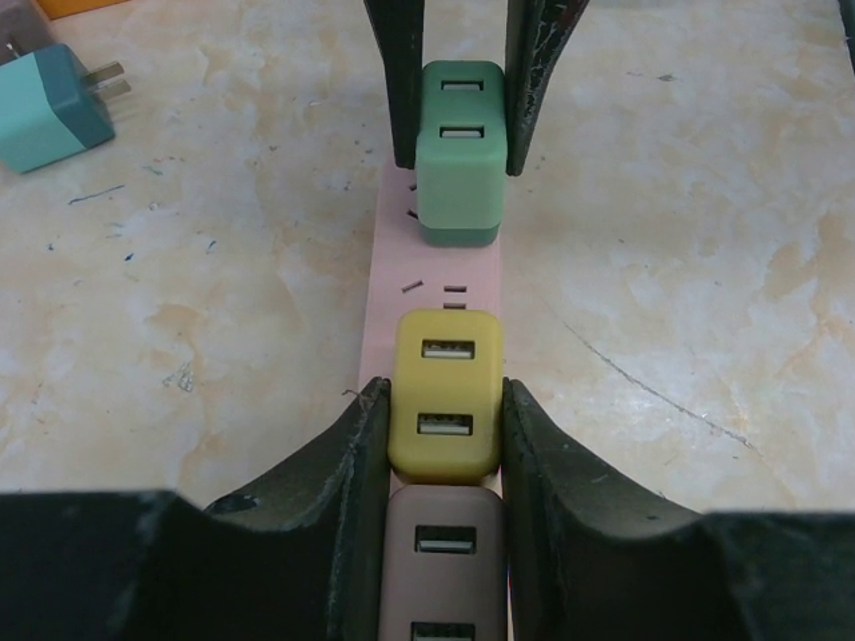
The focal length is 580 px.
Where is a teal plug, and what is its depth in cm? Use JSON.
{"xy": [42, 116], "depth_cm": 23.6}
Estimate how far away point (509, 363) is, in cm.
21.1
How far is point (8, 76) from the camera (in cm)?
24.2
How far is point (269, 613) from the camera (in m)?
0.05
